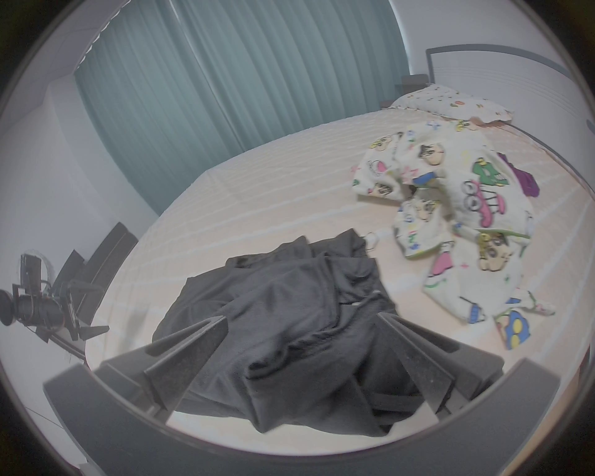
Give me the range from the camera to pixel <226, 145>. Roughly 52.8 in.
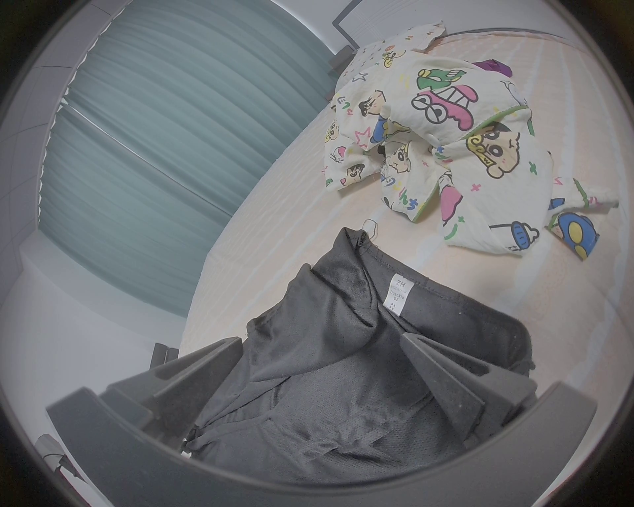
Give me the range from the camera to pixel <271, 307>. Roughly 9.5 in.
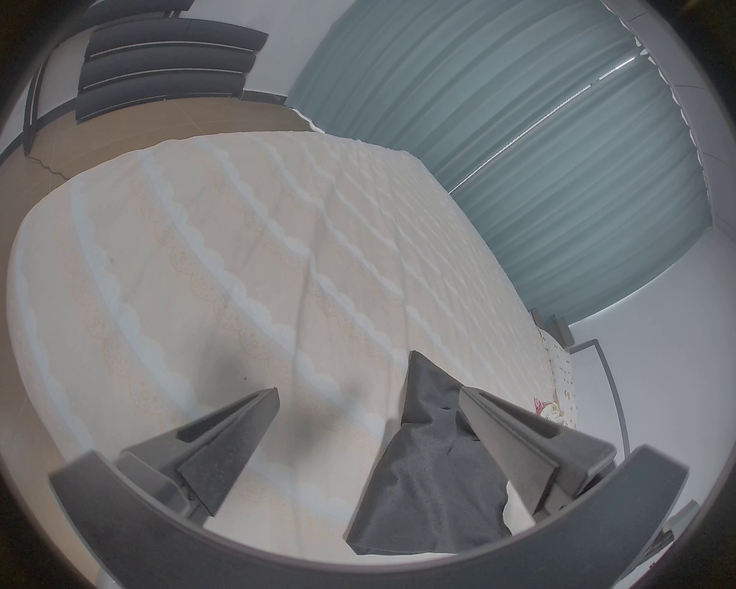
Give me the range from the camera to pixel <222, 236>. Roughly 5.6 in.
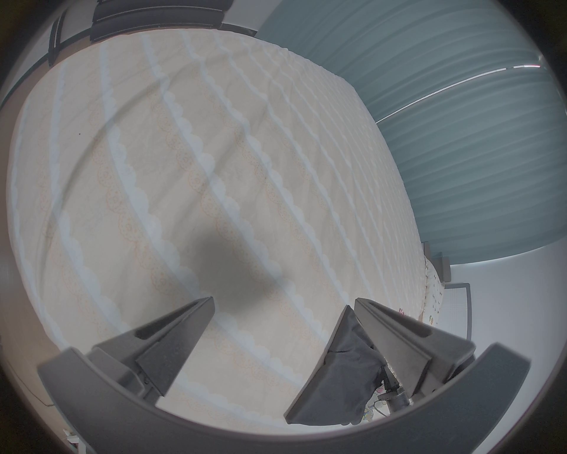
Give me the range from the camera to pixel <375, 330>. Roughly 2.5 in.
